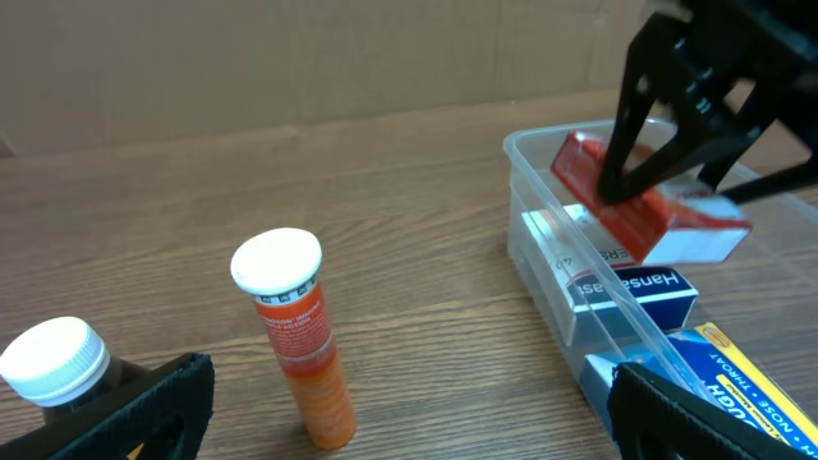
lateral offset of the red carton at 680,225 from the gripper fingers, in centimetres? No need to be exact. Tell me briefly.
For the red carton: 13 centimeters to the right.
Estimate how far the white cap at 55,359 sits to the left or right of the gripper tips. Answer in centimetres. No need to be exact. Tell me briefly.
For the white cap at 55,359: 14 centimeters to the left.
How far in front of the end effector tip, along its axis, is the red carton, in centimetres? No need to be exact. Tell me briefly.
11 centimeters in the pointing direction.
Distance the end effector must still advance to come level with the white cap at 55,359, in centimetres? No need to be exact. Tell me briefly.
5 centimeters from the fingertips.
